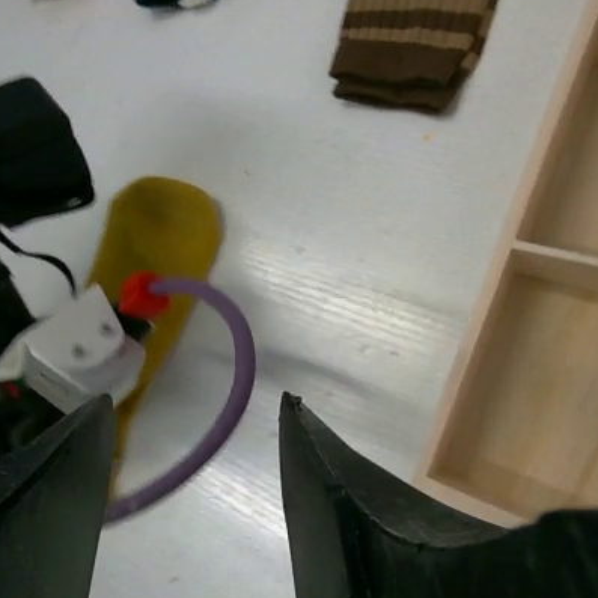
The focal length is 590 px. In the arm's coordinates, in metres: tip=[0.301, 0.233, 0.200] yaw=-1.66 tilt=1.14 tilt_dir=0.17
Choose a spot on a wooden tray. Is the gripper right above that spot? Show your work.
Wooden tray: pixel (562, 413)
Where the gripper would land: (381, 435)
Offset right in the image ≈ 0.085 m
Offset up in the image ≈ 0.009 m
Image right, in the arm's axes = (cos(yaw), sin(yaw)) = (cos(-1.66), sin(-1.66)) = (-0.089, -0.996)
Image up, in the arm's axes = (-sin(yaw), cos(yaw)) = (0.996, -0.089)
Move = offset right * image right + offset up * image up = 0.085 * (-0.089, -0.996) + 0.009 * (0.996, -0.089) = (0.001, -0.085) m
Target = tip + move = (0.301, 0.233) + (0.001, -0.085) = (0.302, 0.148) m
Length of the move = sqrt(0.001^2 + (-0.085)^2) = 0.085 m
Lined up (within 0.02 m)? 0.085 >= 0.02, so no
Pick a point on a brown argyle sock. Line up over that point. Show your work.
Brown argyle sock: pixel (411, 33)
Where the gripper would land: (381, 435)
Offset right in the image ≈ 0.033 m
Offset up in the image ≈ 0.218 m
Image right, in the arm's axes = (cos(yaw), sin(yaw)) = (cos(-1.66), sin(-1.66)) = (-0.089, -0.996)
Image up, in the arm's axes = (-sin(yaw), cos(yaw)) = (0.996, -0.089)
Move = offset right * image right + offset up * image up = 0.033 * (-0.089, -0.996) + 0.218 * (0.996, -0.089) = (0.214, -0.052) m
Target = tip + move = (0.301, 0.233) + (0.214, -0.052) = (0.515, 0.181) m
Length of the move = sqrt(0.214^2 + (-0.052)^2) = 0.220 m
Lined up already (within 0.02 m)? 0.220 >= 0.02, so no
